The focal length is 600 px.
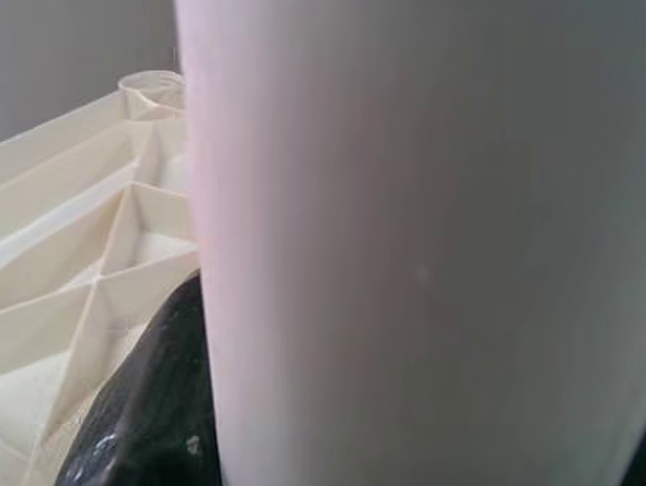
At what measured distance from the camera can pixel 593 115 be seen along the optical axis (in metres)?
0.046

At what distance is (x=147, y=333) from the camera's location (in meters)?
0.071

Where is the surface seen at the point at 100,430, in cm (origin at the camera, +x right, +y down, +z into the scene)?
(-2.2, 1.9, 6.0)

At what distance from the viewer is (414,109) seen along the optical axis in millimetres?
47

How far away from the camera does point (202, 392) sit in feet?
0.203

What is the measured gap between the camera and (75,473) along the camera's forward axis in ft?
0.191

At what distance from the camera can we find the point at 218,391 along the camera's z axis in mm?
61

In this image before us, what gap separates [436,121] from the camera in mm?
47

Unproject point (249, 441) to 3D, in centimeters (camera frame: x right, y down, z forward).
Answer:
(-0.7, 1.9, 5.9)

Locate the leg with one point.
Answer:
(465, 212)

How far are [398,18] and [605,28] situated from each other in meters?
0.016

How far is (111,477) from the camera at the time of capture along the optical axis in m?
0.056
